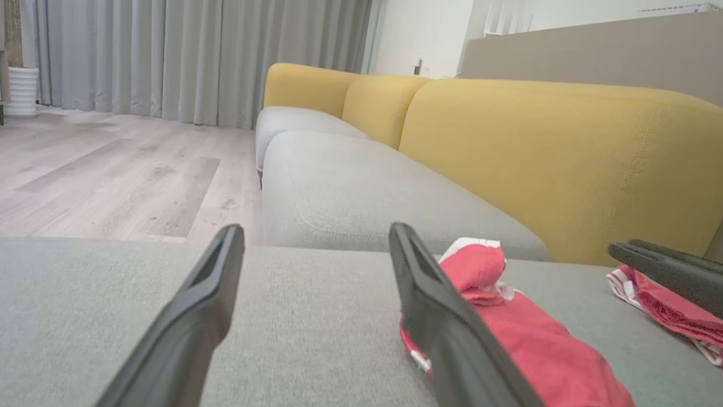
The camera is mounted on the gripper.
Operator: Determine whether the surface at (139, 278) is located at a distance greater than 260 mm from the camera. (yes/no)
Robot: Yes.
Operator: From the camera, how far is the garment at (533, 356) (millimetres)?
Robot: Depth: 256 mm.
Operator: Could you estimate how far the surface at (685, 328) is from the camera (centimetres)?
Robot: It's about 42.0 cm away.
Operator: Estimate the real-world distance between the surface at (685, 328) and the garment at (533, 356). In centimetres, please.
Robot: Just about 28.5 cm.
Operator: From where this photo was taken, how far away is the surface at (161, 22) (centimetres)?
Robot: Somewhere near 302.6 cm.
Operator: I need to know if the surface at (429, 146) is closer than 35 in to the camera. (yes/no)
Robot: No.
